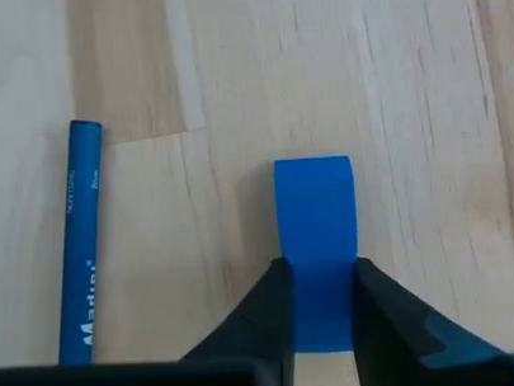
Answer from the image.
Tell me whether the chunky blue eraser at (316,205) is left or right of the blue crayon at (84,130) in the image. Return JSON.
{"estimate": "right"}
In the image, is the blue crayon down or up with respect to the chunky blue eraser? Return JSON.
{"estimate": "up"}
The chunky blue eraser wider than 4 cm? Return JSON.
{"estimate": false}
